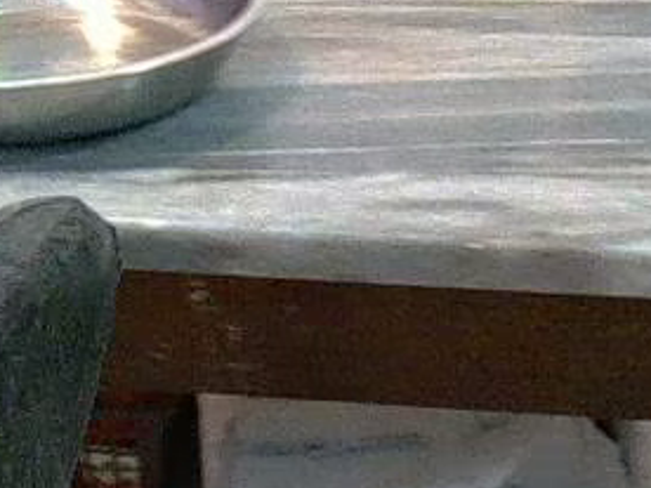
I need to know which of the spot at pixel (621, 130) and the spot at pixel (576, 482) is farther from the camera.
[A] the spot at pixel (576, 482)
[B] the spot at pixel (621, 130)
[A] the spot at pixel (576, 482)
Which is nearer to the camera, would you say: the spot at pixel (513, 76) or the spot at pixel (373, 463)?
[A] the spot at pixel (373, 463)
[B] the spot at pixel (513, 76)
[B] the spot at pixel (513, 76)
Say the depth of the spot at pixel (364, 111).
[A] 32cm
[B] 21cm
[A] 32cm
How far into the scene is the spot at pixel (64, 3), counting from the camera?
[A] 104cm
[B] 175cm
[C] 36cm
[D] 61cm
[C] 36cm
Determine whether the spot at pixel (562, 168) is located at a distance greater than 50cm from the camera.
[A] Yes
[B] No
[B] No
